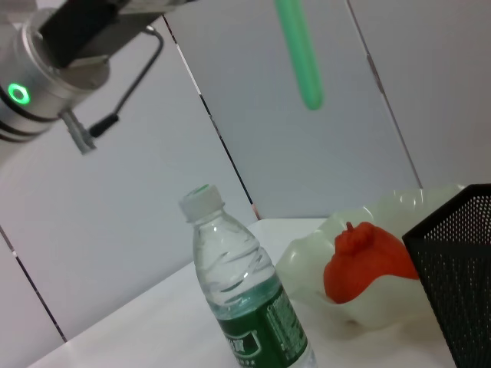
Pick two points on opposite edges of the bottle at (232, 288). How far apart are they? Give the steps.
Physical size ≈ 5.9 cm
Edges: (206, 301), (275, 269)
Size in the image = √((275 - 206)² + (301 - 269)²) = 76 px
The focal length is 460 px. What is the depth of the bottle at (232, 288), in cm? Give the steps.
Distance from the camera = focal length × physical size / size in the image = 460 × 5.9 / 76 = 35.7 cm
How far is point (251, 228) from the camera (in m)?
0.905
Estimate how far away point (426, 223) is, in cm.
29.7
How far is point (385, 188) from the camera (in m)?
0.631
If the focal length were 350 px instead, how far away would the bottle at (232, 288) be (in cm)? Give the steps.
Distance from the camera = focal length × physical size / size in the image = 350 × 5.9 / 76 = 27.2 cm
